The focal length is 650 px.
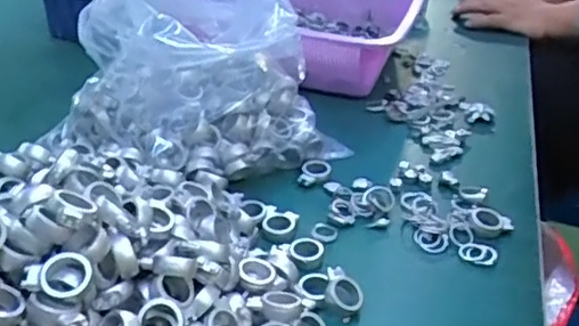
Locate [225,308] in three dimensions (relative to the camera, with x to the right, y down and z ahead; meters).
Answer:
(-0.039, 0.089, 0.404)

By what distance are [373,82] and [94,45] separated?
0.989 ft

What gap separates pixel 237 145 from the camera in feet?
1.849

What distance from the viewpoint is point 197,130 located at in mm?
560

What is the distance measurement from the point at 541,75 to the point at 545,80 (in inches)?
0.50

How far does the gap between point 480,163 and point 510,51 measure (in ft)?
0.822

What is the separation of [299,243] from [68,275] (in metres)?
0.191

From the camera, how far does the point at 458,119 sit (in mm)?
654

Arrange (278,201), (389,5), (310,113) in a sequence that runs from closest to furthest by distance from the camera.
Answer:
(278,201), (310,113), (389,5)

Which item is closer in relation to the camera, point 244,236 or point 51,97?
point 244,236

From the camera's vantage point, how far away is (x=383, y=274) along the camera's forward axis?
48.3 centimetres

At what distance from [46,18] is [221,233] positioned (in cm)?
55.5

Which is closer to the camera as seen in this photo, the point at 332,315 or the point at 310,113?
the point at 332,315

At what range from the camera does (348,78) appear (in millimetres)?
682

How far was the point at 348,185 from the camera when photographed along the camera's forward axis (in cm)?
56.6

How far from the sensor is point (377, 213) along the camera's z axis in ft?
1.748

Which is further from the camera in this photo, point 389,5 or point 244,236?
point 389,5

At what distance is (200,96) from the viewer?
0.579m

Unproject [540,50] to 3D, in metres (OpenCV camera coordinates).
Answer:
(0.323, -0.144, 0.831)

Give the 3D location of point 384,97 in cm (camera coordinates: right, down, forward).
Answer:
(10.1, -7.0, 69.0)

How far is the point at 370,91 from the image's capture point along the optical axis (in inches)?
27.50

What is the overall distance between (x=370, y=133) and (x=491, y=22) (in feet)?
0.927

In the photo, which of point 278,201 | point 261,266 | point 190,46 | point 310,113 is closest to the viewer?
point 261,266
